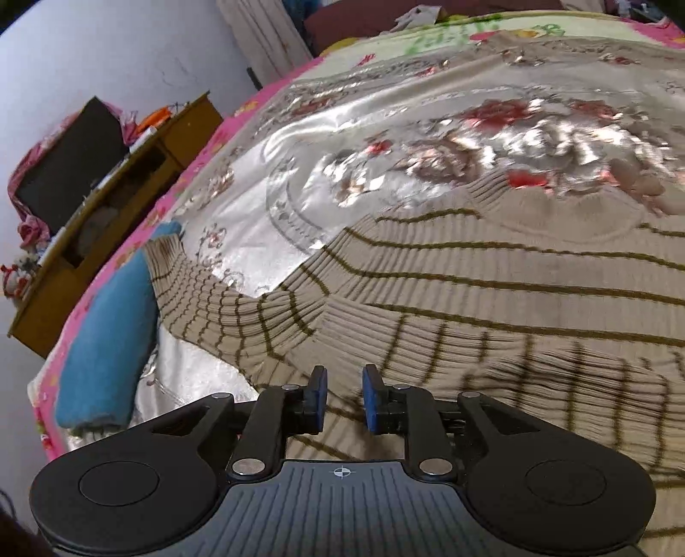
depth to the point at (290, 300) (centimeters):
25.2
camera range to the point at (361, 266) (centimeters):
25.4
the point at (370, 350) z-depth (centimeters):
21.0
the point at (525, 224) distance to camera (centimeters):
19.7
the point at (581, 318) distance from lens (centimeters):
15.2
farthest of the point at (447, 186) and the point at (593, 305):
point at (447, 186)
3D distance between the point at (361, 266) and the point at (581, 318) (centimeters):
16.7
